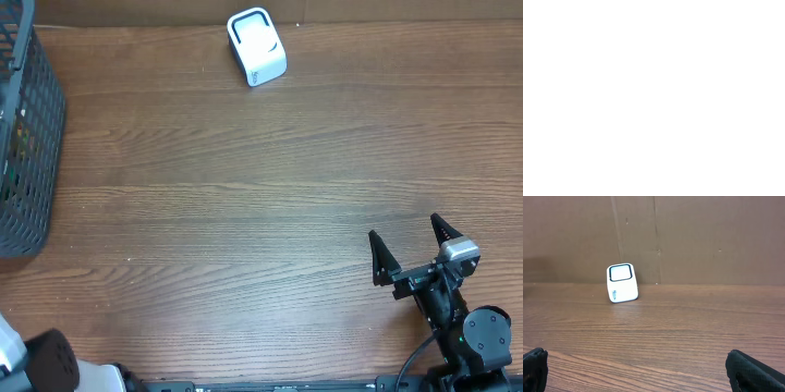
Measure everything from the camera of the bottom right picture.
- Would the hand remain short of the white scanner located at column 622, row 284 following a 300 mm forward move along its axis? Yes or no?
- yes
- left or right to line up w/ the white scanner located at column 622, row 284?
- left
